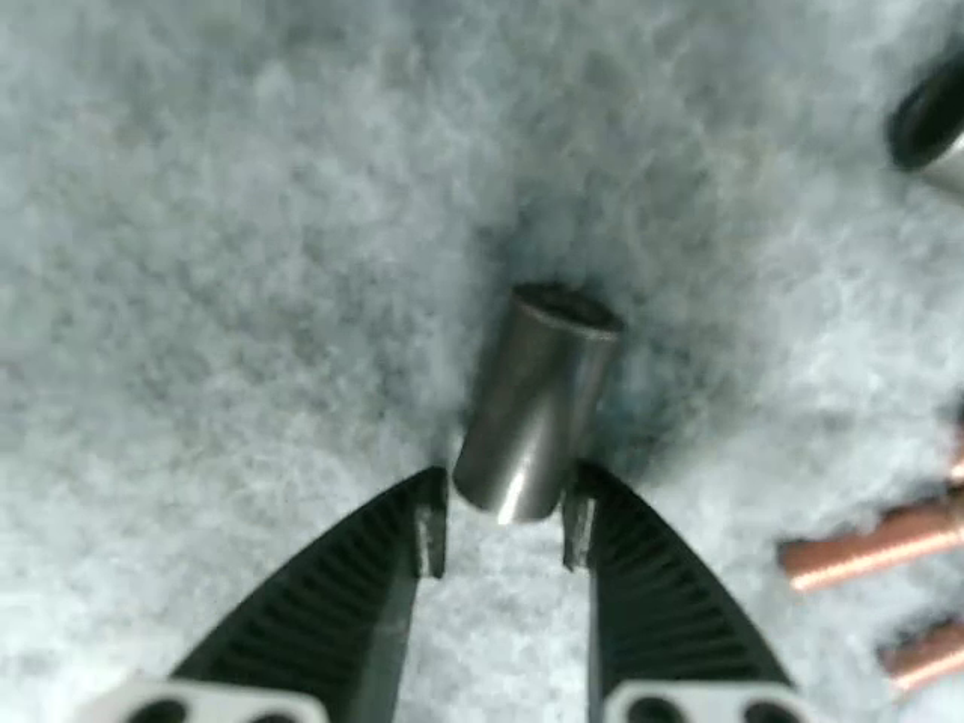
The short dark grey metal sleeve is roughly 1.8 centimetres across.
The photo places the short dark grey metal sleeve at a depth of 10.0 centimetres.
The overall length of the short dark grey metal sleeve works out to 3.7 centimetres.
